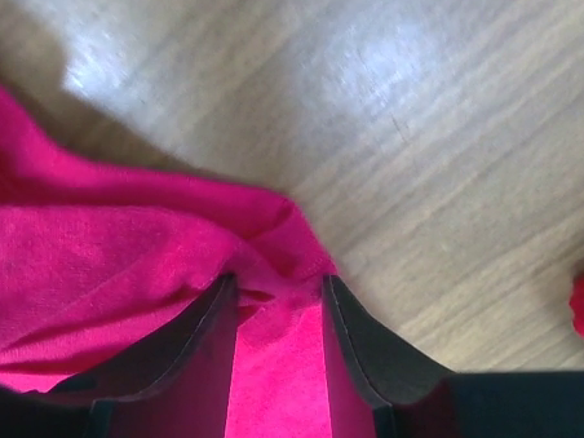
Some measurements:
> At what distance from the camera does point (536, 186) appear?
15.3 cm
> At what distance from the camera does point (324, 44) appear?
12.6 cm
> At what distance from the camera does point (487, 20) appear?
12.7 cm
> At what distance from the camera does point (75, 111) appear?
12.7 cm
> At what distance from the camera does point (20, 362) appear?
14.6 cm
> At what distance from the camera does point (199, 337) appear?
9.8 cm
